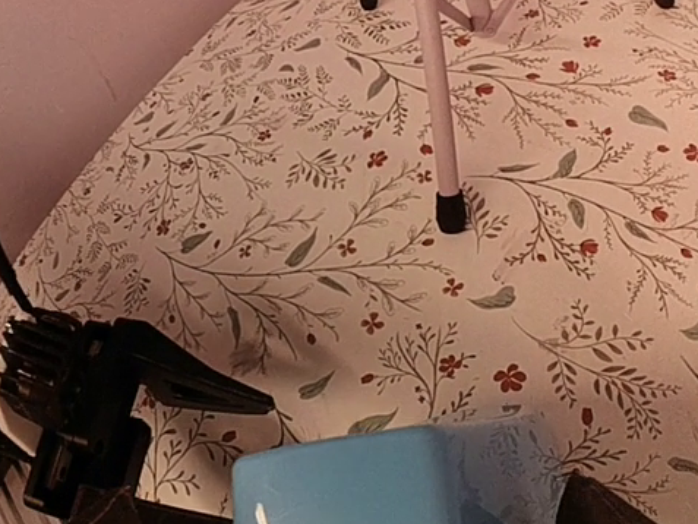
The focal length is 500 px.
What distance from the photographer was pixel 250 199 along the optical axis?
1.349ft

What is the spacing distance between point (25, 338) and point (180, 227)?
0.964 feet

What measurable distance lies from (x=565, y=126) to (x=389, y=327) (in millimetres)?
191

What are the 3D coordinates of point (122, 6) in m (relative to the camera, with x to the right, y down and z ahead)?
(-0.318, -0.359, 0.588)

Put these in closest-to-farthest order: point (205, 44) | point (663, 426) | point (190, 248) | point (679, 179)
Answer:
1. point (663, 426)
2. point (679, 179)
3. point (190, 248)
4. point (205, 44)

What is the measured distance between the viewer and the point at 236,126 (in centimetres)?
47.6

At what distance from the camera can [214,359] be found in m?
0.343

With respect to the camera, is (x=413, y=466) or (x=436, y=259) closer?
(x=413, y=466)

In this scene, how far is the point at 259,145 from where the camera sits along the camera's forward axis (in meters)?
0.445

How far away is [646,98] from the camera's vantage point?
1.024 ft

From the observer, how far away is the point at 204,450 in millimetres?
308

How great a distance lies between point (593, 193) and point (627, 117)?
2.98 inches

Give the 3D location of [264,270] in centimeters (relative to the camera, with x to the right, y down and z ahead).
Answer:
(-6.3, 0.6, 36.5)

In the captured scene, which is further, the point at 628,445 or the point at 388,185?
the point at 388,185

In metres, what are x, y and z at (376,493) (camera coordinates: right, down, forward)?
(0.004, 0.035, 0.069)

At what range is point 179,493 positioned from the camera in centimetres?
29.7

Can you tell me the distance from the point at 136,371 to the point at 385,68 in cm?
34.0

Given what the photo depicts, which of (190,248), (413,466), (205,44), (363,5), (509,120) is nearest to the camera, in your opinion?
(413,466)

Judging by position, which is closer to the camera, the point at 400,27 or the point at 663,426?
the point at 663,426

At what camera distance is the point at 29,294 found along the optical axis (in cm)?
48.4

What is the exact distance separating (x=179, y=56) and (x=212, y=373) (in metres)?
0.623

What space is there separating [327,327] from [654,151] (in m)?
0.253

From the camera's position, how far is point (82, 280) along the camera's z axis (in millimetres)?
454
